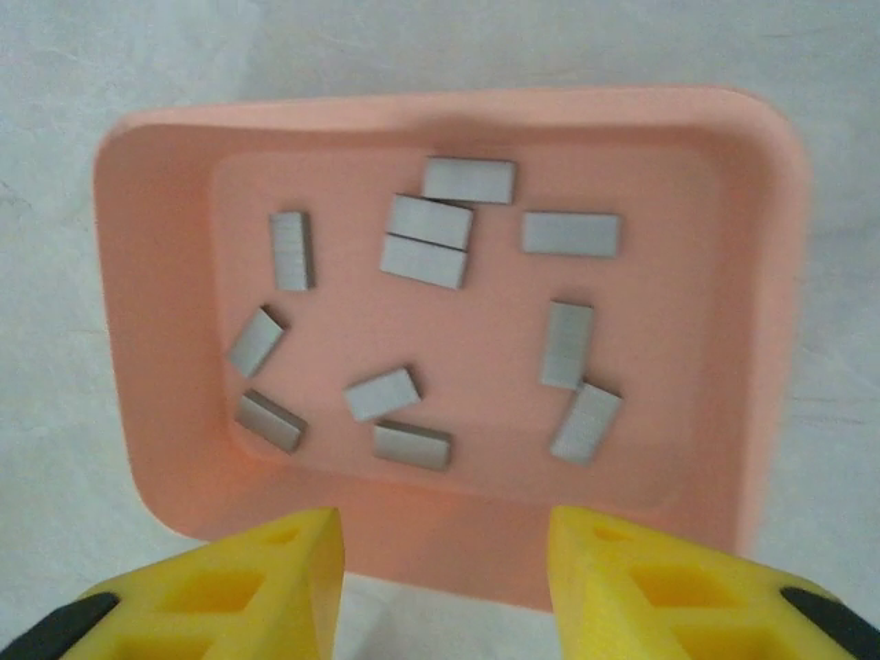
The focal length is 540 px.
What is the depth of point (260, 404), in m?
0.202
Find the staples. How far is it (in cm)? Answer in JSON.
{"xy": [424, 261], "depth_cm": 16.7}
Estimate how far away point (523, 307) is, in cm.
16.9
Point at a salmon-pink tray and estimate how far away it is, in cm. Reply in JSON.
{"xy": [151, 343], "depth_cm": 17.3}
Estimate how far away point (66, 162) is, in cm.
20.7
